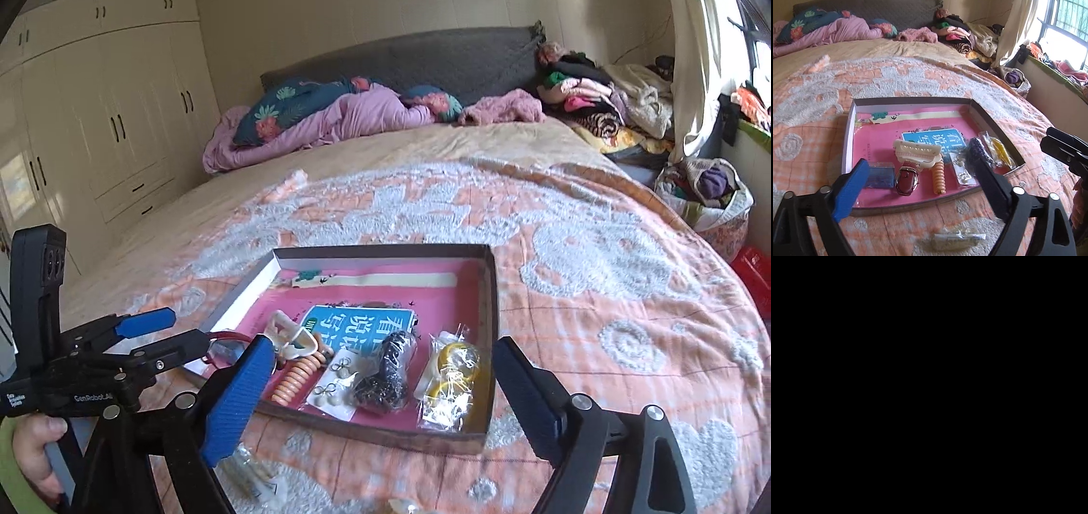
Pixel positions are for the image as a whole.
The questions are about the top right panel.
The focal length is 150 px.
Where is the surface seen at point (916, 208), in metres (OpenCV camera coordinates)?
(-0.016, 0.105, 0.169)

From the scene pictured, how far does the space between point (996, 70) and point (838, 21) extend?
177.4cm

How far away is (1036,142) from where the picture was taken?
0.359 m

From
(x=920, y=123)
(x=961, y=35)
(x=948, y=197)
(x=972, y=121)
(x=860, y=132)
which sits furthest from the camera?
(x=961, y=35)

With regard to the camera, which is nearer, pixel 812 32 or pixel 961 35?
pixel 812 32

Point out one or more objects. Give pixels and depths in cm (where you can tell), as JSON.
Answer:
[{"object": "small clear packet", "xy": [956, 240]}, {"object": "orange bedspread", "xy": [792, 142]}, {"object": "orange spiral hair tie", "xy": [939, 177]}, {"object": "small blue case", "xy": [879, 176], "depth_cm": 17.1}, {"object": "red-strapped watch", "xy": [907, 181], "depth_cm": 13.0}, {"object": "box", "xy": [848, 142], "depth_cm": 20.6}]

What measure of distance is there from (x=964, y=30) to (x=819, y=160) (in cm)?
181.9

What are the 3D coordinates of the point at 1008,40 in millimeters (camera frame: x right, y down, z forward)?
(978, -1052, 1347)

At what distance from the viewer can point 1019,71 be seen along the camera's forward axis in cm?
141.5

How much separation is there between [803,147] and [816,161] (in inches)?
1.98

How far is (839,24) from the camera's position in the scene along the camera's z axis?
851mm

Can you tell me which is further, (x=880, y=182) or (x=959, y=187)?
(x=959, y=187)

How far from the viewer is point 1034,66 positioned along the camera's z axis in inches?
53.93

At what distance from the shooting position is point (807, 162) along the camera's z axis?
17.4cm

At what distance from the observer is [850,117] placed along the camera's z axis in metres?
0.241

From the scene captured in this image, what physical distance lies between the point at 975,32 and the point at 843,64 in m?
1.625

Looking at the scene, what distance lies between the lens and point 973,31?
1.484 meters

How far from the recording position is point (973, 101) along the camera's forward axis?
37.5 centimetres
